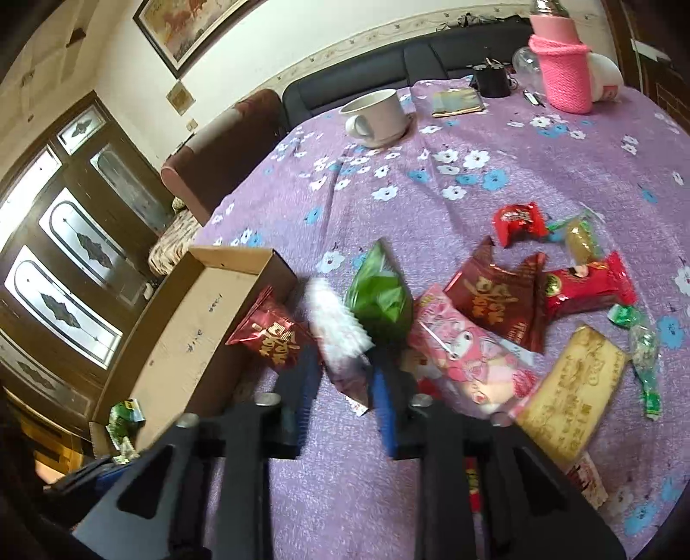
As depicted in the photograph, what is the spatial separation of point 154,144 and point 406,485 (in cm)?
342.7

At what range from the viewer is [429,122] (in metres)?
0.283

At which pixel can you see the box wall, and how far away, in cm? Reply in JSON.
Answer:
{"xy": [242, 259], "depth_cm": 24.5}

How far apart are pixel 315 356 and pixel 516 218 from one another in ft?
0.487

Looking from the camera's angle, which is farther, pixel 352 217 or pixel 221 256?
pixel 221 256

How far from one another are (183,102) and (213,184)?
4.643 ft

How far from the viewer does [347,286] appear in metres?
0.196

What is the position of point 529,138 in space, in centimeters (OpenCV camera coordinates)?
(19.9, -15.6, 19.8)

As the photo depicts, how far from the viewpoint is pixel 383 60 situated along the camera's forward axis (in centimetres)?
96.5

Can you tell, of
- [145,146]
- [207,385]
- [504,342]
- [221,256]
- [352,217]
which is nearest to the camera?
[504,342]

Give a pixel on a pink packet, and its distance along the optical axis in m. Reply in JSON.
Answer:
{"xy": [466, 358], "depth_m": 0.109}

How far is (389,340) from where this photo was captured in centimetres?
13.6

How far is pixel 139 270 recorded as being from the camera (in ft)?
7.823

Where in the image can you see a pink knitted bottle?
[561,73]

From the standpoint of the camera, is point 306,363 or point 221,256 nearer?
point 306,363

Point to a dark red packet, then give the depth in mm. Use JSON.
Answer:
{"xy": [272, 340], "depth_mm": 156}

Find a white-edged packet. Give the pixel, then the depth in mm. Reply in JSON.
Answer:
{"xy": [341, 340], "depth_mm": 108}

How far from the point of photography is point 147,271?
8.144ft

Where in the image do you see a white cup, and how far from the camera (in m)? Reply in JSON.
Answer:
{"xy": [380, 116], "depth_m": 0.278}

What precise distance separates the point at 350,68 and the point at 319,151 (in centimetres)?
113.8

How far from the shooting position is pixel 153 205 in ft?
8.125

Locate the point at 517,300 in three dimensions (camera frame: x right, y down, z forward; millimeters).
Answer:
(87, 8, 112)

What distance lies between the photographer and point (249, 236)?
1.038 feet
